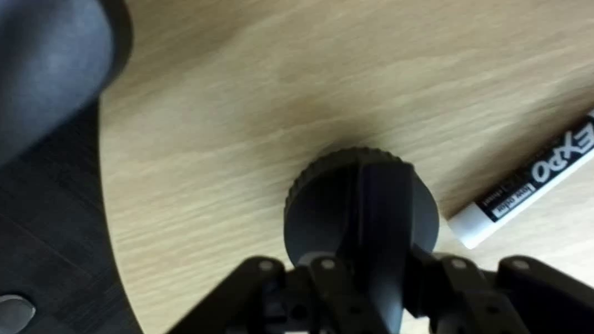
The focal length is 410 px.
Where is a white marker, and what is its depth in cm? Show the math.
Location: (568, 151)
Endpoints: (541, 149), (564, 179)
Size in pixels = sqrt((564 - 541)^2 + (179 - 149)^2) = 38 px
True size ≈ 1.7 cm
Distance = focal length * true size / size in pixels = 410 * 1.7 / 38 = 18.3 cm
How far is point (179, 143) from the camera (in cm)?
19.5
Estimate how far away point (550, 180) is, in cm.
19.6
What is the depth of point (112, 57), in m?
0.10
